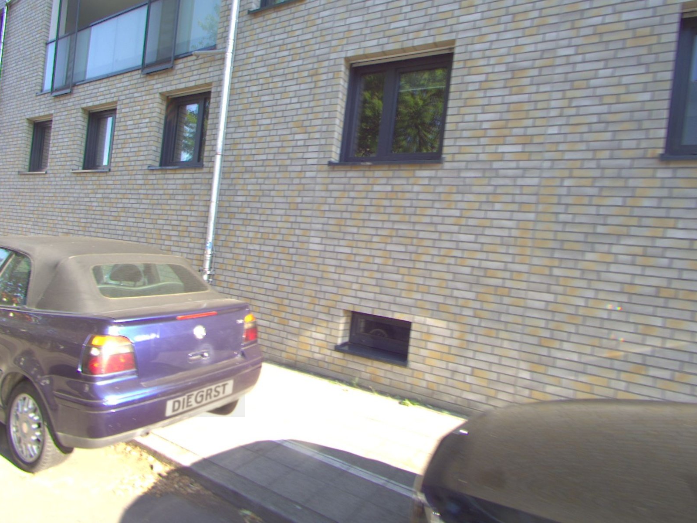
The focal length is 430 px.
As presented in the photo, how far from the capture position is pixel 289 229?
5.59m

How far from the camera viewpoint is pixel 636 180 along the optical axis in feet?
12.3

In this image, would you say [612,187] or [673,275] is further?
[612,187]

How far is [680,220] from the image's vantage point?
141 inches

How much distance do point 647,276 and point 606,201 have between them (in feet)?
2.31

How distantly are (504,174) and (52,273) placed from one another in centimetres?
392

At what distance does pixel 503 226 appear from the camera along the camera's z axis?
14.0 ft

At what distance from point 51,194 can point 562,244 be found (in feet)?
32.8

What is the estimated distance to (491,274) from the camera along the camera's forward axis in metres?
4.30

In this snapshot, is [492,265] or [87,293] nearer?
[87,293]

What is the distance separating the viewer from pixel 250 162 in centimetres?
603

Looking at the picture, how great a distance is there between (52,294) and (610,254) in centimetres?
437

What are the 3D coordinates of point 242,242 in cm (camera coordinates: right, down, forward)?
(-149, -26, 604)

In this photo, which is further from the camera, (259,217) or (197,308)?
(259,217)

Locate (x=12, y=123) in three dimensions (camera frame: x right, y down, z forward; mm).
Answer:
(-8323, -3294, 10594)

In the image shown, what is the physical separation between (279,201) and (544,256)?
3278 millimetres

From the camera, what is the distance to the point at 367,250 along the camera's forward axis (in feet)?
16.4

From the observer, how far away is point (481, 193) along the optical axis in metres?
4.40

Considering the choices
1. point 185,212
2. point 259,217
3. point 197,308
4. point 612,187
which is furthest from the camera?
point 185,212

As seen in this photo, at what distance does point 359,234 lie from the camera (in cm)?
506

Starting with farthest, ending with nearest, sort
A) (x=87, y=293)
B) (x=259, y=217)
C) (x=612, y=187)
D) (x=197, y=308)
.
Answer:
(x=259, y=217), (x=612, y=187), (x=197, y=308), (x=87, y=293)

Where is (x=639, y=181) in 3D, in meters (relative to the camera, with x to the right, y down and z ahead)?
(2.50, -0.66, 3.77)

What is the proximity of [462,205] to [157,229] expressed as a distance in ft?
16.7
